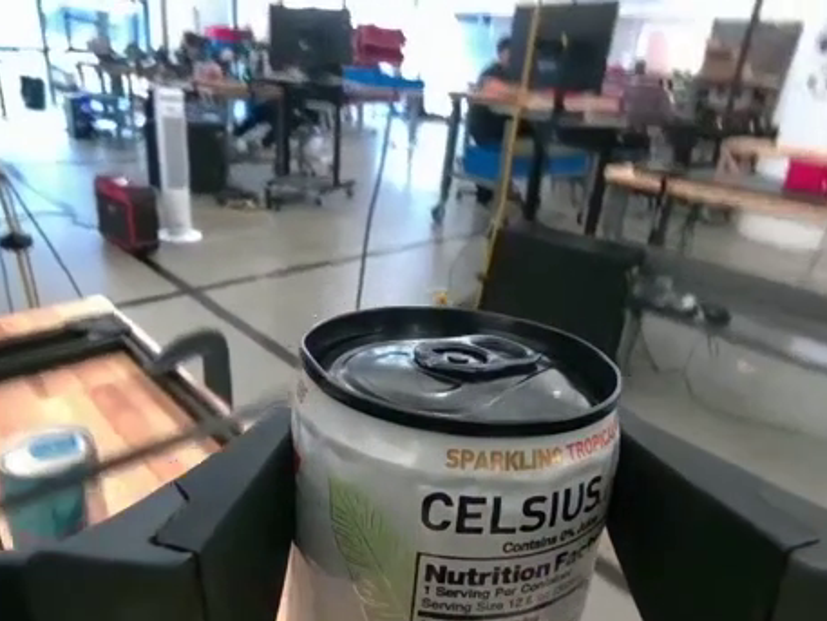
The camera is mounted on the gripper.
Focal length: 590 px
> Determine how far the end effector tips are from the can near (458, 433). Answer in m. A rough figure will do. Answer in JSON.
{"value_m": 0.03}
